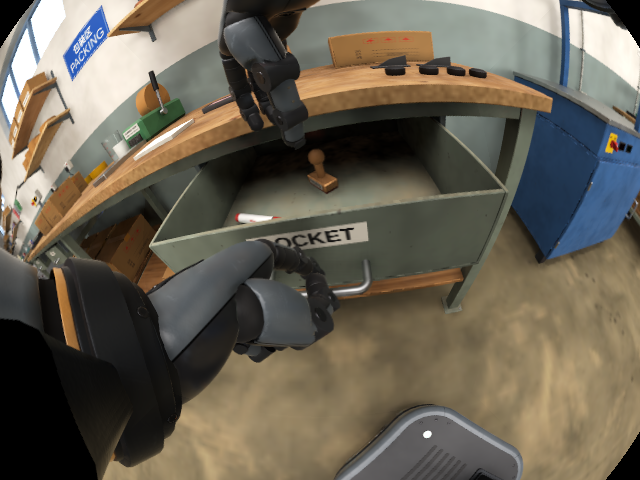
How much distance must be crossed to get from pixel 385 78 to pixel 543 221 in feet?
3.485

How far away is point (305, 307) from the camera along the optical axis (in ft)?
0.333

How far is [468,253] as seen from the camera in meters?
0.230

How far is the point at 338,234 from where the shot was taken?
8.30 inches

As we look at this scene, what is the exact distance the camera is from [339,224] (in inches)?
7.95

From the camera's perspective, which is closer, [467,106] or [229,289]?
[229,289]

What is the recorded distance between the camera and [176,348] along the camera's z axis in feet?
0.155

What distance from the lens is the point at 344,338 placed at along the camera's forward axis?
0.829 meters

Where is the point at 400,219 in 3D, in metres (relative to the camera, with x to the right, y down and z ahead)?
(0.073, -0.019, 0.195)

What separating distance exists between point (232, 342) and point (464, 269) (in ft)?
2.463

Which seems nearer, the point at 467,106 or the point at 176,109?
the point at 467,106

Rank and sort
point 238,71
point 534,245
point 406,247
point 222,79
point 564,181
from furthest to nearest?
point 534,245, point 222,79, point 564,181, point 406,247, point 238,71

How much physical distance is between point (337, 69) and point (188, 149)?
1.476 feet

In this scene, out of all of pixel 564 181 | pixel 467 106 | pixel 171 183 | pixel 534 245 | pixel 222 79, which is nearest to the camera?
pixel 467 106

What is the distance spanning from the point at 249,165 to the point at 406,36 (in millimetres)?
584

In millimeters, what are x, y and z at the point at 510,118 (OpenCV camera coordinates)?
(336, -214, 253)

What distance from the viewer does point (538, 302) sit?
650mm

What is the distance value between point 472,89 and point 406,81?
0.331 feet

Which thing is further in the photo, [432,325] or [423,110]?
[432,325]

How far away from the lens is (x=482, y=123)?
2.831ft

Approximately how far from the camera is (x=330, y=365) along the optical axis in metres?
0.766

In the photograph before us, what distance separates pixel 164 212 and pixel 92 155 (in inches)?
31.78

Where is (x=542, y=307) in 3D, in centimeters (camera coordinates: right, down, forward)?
(100.9, 30.6, 62.7)
